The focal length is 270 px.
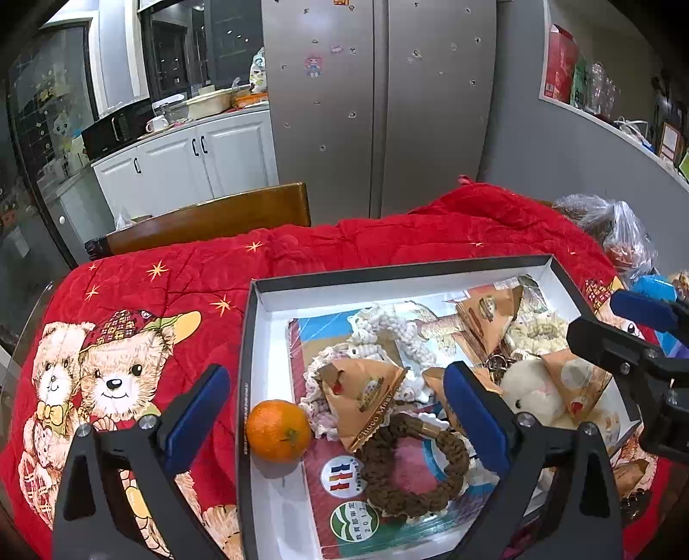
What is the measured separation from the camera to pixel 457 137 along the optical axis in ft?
2.921

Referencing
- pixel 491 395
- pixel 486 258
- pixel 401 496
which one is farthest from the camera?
pixel 486 258

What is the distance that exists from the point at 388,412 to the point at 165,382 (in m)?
0.176

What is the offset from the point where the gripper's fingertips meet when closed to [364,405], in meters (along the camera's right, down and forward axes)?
(0.014, 0.023, -0.008)

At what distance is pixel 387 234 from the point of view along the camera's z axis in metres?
0.301

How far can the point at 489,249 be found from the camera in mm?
281

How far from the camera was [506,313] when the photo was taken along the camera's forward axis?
0.550 feet

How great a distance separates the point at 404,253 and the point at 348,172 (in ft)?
2.813

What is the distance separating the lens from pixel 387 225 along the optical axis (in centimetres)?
31.2

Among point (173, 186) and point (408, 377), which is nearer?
point (408, 377)

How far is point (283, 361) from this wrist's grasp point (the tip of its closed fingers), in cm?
7.5

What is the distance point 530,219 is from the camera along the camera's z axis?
0.300m

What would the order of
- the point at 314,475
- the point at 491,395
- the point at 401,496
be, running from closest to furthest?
the point at 491,395, the point at 401,496, the point at 314,475

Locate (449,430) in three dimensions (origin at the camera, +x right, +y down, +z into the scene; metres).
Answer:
(0.070, 0.089, 0.139)

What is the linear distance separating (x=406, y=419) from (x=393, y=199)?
109.1cm

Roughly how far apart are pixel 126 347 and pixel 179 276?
10.1 centimetres

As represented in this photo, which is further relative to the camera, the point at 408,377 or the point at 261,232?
the point at 261,232

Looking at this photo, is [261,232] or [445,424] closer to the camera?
[445,424]

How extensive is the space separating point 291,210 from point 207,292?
185 millimetres

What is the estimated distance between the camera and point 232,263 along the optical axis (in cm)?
26.9

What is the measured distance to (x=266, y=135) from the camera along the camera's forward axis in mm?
1195

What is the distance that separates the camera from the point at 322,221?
1.180m

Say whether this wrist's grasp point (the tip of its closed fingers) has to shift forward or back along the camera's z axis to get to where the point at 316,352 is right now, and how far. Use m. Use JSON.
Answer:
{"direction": "forward", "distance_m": 0.062}

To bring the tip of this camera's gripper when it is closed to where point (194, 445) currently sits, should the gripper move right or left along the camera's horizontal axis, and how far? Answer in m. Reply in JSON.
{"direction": "left", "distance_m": 0.051}

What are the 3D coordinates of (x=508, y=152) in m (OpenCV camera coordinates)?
(0.705, -0.562, 0.817)

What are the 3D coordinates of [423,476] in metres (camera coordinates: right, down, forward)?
(0.052, 0.114, 0.125)

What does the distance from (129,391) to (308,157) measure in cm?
99.4
